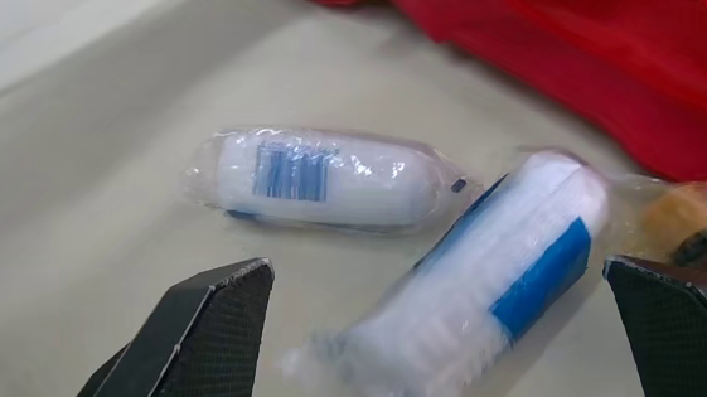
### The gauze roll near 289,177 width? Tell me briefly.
I'd estimate 3.0 centimetres.

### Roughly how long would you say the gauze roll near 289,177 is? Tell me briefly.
About 10.0 centimetres.

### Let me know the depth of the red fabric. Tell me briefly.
15.3 centimetres from the camera.

